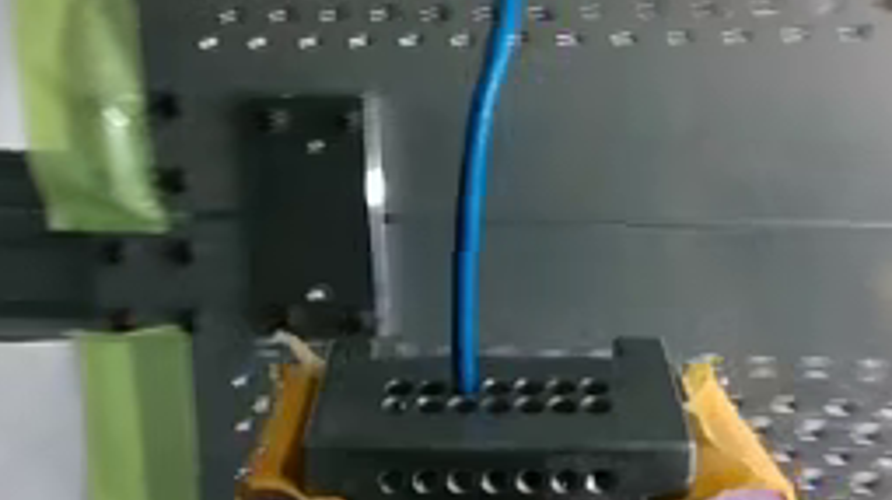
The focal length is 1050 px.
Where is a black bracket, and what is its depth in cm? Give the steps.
Pixel: (316, 180)
Opposite edges: (309, 99), (321, 337)
Span in the image = √((321 - 309)² + (337 - 99)²) = 238 px
True span ≈ 9.5 cm
Depth = focal length · true span / span in the image = 1050 · 9.5 / 238 = 41.9 cm
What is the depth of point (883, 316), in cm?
39.3
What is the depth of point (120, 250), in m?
0.436
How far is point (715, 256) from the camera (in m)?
0.399
